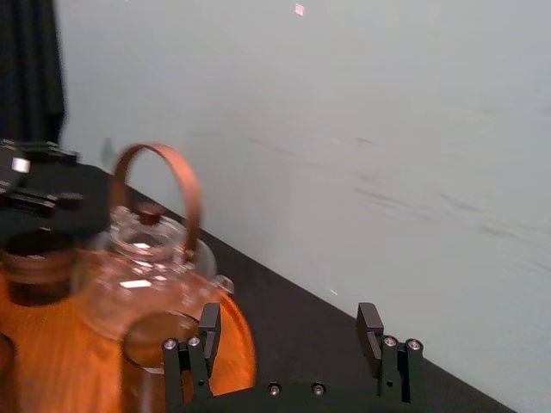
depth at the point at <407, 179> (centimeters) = 39.0
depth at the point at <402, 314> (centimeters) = 41.5
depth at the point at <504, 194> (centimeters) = 33.3
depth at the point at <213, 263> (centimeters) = 38.2
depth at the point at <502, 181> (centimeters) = 33.3
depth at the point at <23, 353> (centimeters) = 29.9
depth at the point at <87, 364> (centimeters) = 30.0
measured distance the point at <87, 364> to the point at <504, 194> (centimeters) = 42.5
